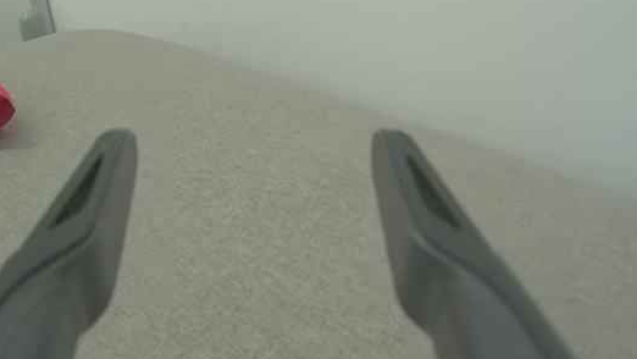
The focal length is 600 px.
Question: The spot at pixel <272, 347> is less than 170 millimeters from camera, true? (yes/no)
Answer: No.

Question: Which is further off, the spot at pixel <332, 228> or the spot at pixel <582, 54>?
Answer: The spot at pixel <582, 54>.

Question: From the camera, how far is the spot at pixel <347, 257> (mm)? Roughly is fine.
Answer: Approximately 322 millimeters.

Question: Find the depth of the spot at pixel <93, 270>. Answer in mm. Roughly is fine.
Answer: Approximately 80 millimeters.

